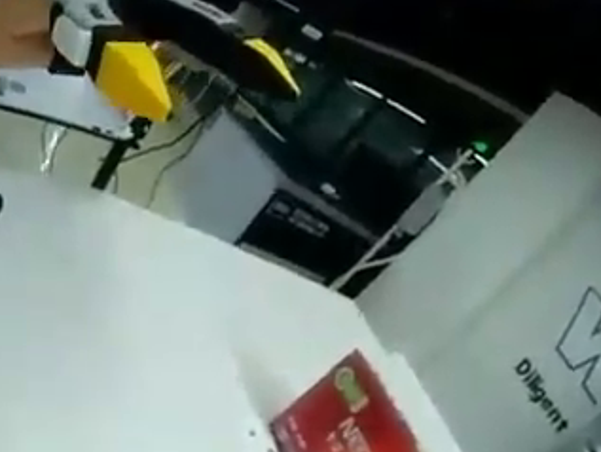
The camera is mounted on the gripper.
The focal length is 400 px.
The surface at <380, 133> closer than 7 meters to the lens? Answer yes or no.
Yes.
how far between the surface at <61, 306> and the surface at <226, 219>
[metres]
I'd say 2.040 meters.
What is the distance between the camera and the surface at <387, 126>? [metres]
Maybe 4.055 meters.
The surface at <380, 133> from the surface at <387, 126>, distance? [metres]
Estimated: 0.116 meters.
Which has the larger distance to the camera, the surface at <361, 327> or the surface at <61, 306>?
That would be the surface at <361, 327>.
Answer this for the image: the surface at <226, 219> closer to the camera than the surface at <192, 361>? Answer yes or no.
No.
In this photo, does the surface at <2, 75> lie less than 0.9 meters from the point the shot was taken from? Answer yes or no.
Yes.
